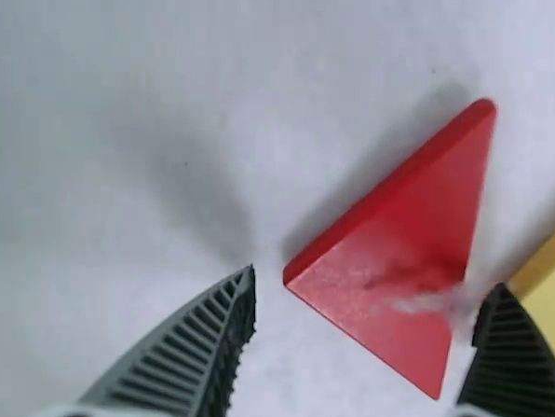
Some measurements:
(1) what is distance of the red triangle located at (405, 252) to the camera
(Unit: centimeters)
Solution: 11.3 cm from the camera.
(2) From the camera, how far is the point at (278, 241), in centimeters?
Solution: Roughly 11.4 cm from the viewpoint.
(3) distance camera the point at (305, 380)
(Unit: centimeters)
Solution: Estimated at 14.1 cm.
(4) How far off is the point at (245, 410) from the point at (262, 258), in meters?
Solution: Around 0.066 m.
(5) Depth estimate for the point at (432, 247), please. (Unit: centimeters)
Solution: Maybe 11.3 cm.
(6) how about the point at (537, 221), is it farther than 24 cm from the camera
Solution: No
